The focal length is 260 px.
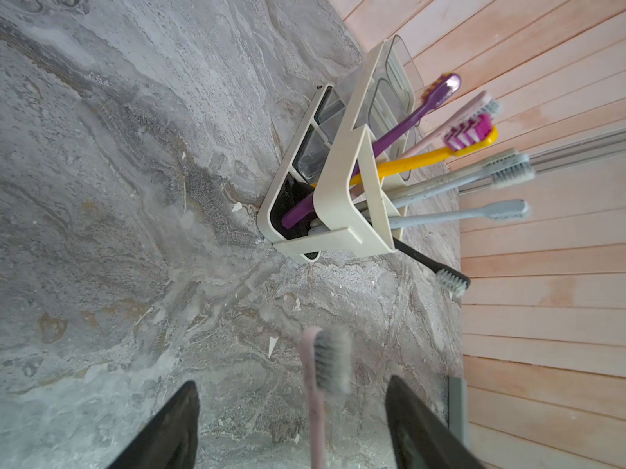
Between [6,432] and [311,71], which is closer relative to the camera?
[6,432]

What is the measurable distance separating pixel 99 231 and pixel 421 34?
0.56m

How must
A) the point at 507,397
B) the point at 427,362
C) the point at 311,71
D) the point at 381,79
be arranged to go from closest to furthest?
the point at 381,79, the point at 311,71, the point at 427,362, the point at 507,397

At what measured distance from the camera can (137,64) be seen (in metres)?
0.20

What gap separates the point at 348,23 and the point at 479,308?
2.183ft

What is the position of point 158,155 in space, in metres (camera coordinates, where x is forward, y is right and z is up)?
(0.203, -0.125, 0.059)

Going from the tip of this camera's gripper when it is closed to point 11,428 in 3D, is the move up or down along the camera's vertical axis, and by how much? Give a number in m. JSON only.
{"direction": "down", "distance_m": 0.046}

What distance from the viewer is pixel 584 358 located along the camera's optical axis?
1.819ft

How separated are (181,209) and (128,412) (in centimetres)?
13.9

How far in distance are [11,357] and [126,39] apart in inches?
8.62

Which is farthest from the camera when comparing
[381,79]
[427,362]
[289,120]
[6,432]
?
[427,362]

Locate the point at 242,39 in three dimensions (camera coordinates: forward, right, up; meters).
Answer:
(0.284, -0.077, 0.197)

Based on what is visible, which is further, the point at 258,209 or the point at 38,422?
the point at 258,209

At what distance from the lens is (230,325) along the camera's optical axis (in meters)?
0.23

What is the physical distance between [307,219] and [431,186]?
0.11 meters

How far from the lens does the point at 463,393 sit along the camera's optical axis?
20.73 inches

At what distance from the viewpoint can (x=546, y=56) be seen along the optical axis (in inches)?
19.64

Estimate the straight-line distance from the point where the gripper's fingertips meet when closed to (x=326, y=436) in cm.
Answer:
24.7

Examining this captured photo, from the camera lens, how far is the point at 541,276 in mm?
636

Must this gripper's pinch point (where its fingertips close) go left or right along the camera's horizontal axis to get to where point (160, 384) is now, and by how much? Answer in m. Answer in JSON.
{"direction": "left", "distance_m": 0.103}

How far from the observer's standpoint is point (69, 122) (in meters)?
0.17

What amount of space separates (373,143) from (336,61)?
0.26m

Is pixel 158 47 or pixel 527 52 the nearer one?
pixel 158 47

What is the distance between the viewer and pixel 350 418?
316 millimetres

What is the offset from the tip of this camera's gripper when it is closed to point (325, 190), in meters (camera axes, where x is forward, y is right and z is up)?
(0.104, 0.016, 0.083)

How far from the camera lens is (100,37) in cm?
18.6

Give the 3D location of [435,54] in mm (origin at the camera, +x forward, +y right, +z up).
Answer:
(509, 222, 309)
